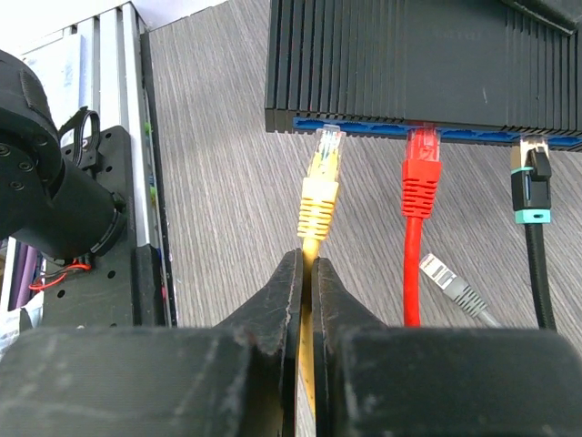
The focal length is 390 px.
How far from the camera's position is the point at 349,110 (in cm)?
14.1

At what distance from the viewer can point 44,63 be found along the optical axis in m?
0.465

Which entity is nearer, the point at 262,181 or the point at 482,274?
the point at 482,274

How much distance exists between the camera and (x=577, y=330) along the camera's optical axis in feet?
0.647

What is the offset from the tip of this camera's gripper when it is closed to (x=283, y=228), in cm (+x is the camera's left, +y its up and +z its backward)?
(1.2, 1.1, -12.9)

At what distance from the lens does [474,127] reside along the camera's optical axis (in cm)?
14.7

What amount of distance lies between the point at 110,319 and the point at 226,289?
0.258 ft

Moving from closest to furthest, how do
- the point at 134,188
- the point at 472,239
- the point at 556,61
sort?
the point at 556,61
the point at 472,239
the point at 134,188

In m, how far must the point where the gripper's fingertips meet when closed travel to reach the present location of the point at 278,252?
0.122

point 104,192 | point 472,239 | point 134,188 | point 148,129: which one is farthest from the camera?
point 148,129

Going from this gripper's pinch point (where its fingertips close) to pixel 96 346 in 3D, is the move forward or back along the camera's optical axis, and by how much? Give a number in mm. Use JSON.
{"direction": "back", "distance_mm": 115}

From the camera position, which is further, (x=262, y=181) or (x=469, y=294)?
(x=262, y=181)

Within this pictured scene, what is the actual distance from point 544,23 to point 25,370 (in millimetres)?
182

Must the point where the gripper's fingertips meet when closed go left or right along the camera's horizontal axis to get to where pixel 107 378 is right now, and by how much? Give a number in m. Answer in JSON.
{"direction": "left", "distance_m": 0.021}

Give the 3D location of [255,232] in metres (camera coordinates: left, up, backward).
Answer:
(0.025, -0.010, -0.283)

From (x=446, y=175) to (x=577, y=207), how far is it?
0.263 feet

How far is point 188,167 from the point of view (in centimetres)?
33.1

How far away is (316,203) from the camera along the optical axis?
0.139m

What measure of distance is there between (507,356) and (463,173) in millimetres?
251

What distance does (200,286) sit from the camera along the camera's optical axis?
0.275 meters

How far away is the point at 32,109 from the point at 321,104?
0.166m

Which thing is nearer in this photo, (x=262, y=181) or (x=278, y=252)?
(x=278, y=252)

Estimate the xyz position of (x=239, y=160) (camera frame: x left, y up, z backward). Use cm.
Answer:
(4.1, 4.6, -31.9)

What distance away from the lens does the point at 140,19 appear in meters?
0.494

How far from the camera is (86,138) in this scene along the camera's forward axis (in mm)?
364

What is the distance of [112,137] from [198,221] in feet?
0.420

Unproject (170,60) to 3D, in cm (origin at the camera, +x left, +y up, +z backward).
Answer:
(12.3, 16.2, -41.1)
